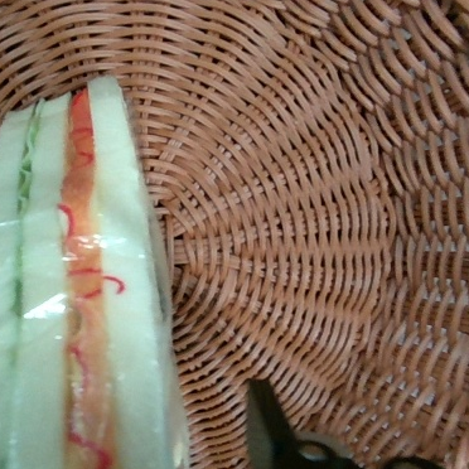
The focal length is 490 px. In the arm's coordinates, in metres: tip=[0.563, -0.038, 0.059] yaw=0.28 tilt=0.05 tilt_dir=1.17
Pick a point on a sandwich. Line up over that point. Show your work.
Sandwich: pixel (68, 344)
Where the gripper would land: (131, 393)
Gap right in the picture ≈ -0.015 m
Gap up in the picture ≈ 0.027 m
Picture right, in the arm's axes = (cos(yaw), sin(yaw)) = (cos(0.28), sin(0.28)) = (0.961, 0.276)
Picture up, in the arm's axes = (-sin(yaw), cos(yaw)) = (-0.276, 0.961)
Move = gap right × picture right + gap up × picture up = -0.015 × (0.961, 0.276) + 0.027 × (-0.276, 0.961) = (-0.022, 0.022) m
Goal = tip + move = (0.563, -0.038) + (-0.022, 0.022) = (0.541, -0.016) m
Length of the move = √((-0.022)² + 0.022²) = 0.031 m
Lined up to begin with (within 0.02 m)? 0.031 ≥ 0.02, so no
